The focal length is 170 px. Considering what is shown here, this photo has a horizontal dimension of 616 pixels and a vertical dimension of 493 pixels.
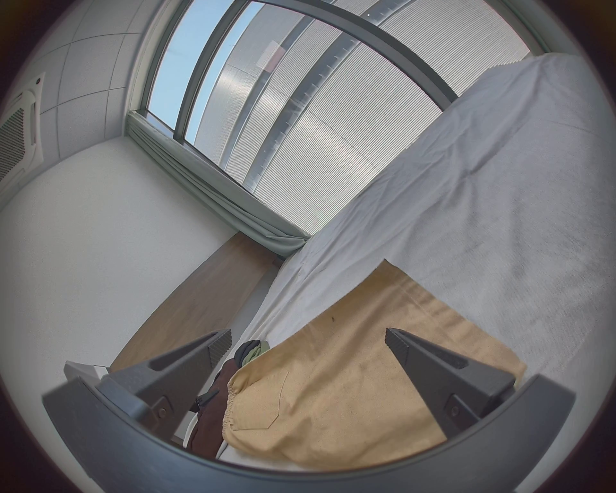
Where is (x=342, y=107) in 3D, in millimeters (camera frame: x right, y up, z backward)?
(210, 832, -798)

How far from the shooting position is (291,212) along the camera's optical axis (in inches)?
49.23

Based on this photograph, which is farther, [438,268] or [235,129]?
[235,129]

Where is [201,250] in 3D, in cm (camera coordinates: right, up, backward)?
(-78.1, -2.3, -110.5)

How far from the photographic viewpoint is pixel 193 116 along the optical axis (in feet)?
3.524

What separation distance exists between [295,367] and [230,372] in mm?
325

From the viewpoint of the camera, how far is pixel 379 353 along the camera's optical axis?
16.7cm

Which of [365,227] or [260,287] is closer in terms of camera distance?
[365,227]

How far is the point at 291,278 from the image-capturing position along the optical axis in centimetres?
79.1

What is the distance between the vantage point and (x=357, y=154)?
92.1 cm

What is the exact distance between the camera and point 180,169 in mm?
1127

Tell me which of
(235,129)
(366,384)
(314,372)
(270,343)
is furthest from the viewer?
(235,129)

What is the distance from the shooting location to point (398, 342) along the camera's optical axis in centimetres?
7.3

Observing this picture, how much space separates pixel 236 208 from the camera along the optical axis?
120.7 cm

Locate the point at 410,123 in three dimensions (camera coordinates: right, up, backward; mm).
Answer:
(606, 721, -734)

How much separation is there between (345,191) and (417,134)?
0.581m

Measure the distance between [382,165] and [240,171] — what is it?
1.034m

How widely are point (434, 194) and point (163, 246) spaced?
1.427 metres

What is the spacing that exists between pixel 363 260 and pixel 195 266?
3.623 ft

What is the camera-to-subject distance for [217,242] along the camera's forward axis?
4.013ft

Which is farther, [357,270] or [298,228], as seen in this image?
[298,228]

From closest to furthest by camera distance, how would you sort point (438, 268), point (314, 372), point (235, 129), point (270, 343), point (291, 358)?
1. point (438, 268)
2. point (314, 372)
3. point (291, 358)
4. point (270, 343)
5. point (235, 129)

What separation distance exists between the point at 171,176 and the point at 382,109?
1806mm
